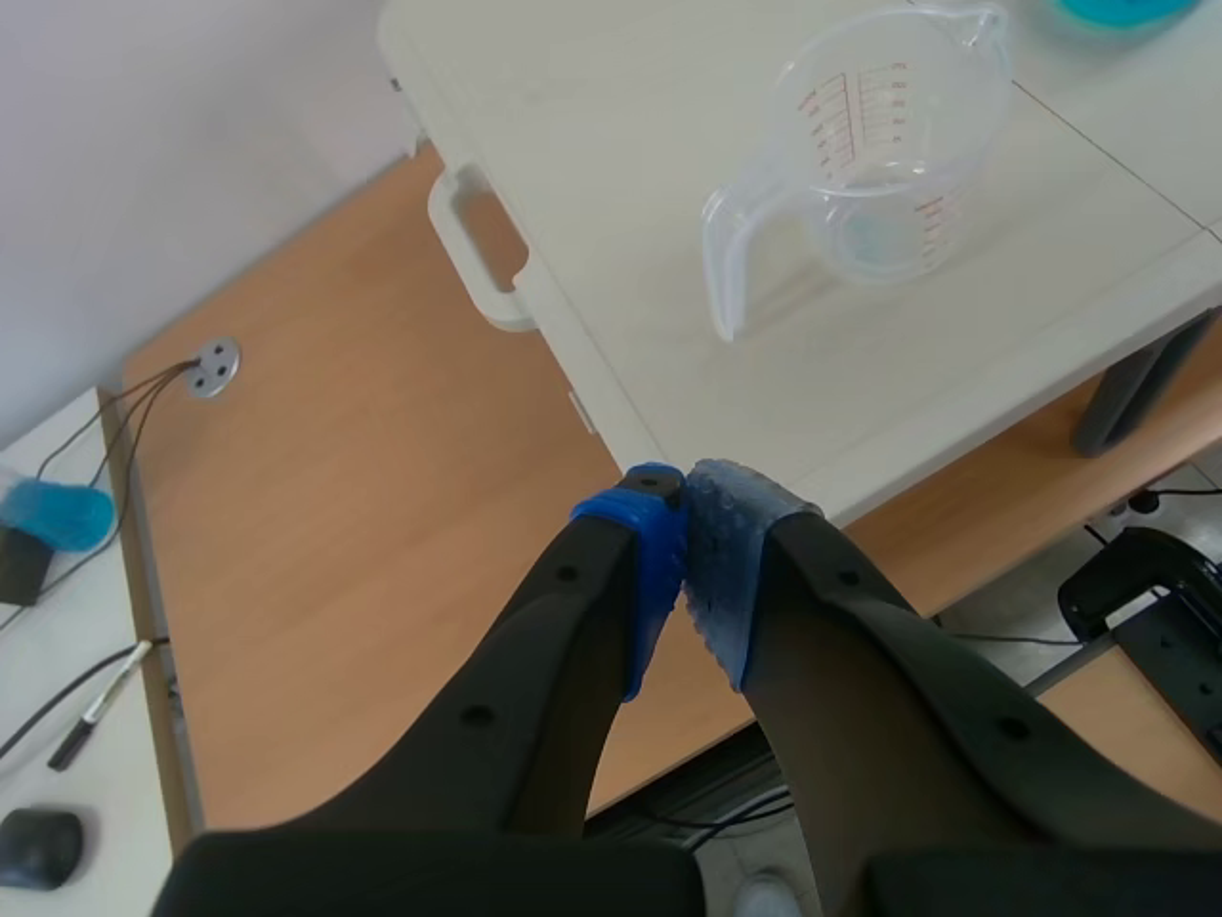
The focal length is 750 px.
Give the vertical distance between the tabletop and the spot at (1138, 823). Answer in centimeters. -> about 25.6 cm
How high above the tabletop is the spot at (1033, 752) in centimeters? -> about 25.3 cm
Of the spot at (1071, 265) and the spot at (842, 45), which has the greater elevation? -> the spot at (842, 45)
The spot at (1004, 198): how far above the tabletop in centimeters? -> about 0.0 cm
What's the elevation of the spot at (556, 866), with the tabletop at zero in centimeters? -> about 27.9 cm
